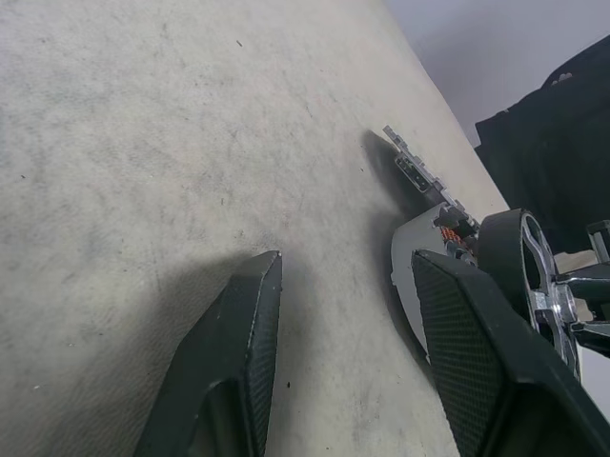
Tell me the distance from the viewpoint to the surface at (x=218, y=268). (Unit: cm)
9.3 cm
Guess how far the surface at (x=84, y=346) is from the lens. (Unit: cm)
6.5 cm
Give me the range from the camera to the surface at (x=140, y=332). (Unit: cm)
7.2 cm
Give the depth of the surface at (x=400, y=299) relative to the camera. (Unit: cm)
15.4 cm
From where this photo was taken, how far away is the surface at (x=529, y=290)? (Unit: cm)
13.5 cm
